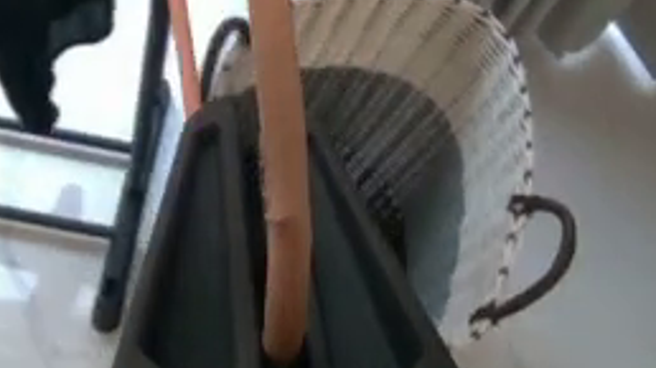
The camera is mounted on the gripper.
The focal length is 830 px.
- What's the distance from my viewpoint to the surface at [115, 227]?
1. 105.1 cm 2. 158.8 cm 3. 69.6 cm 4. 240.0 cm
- 1
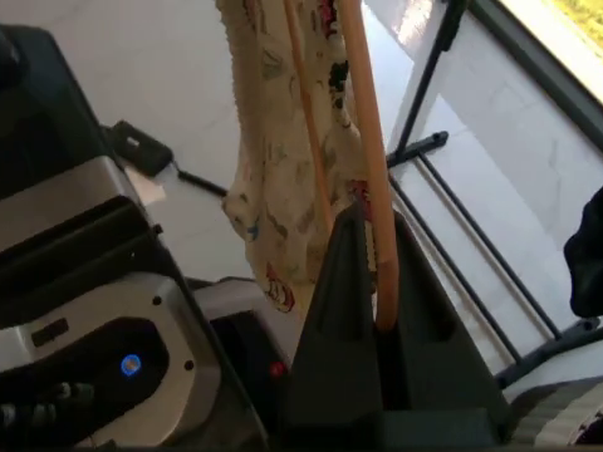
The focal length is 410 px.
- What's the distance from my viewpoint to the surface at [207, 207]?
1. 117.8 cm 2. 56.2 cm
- 1
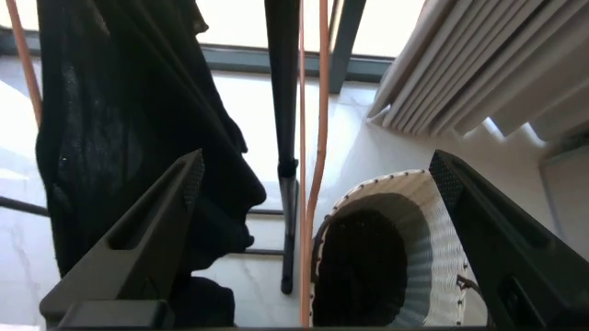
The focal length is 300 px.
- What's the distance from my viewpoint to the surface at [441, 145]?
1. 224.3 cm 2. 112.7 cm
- 2
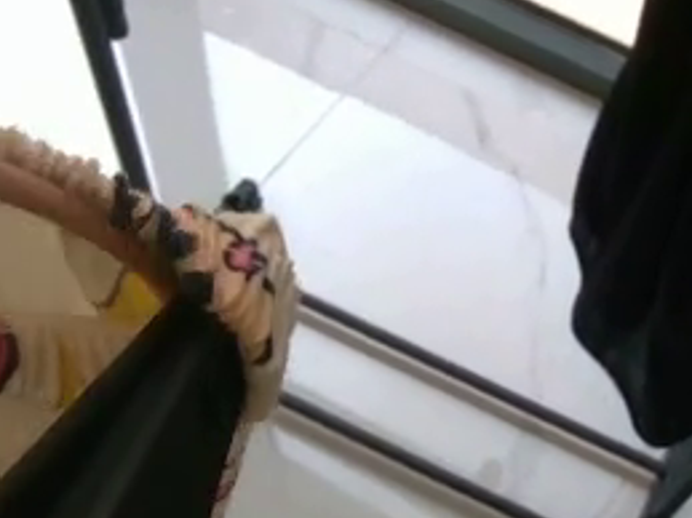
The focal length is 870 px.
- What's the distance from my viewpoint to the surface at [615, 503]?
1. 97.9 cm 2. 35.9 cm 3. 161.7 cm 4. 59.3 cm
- 1
